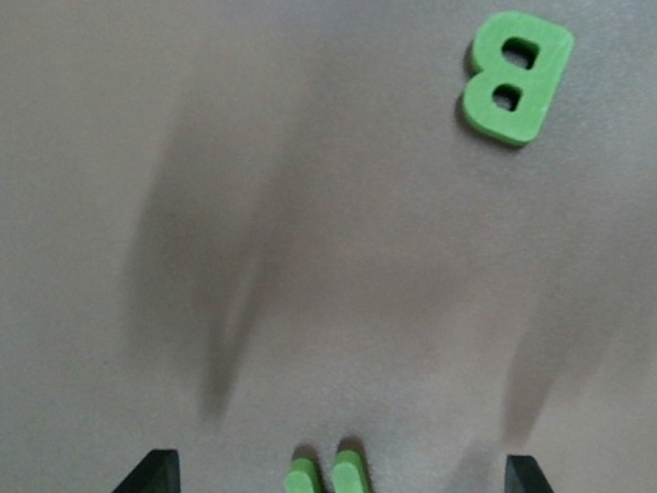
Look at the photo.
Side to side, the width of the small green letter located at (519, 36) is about 0.023 meters.
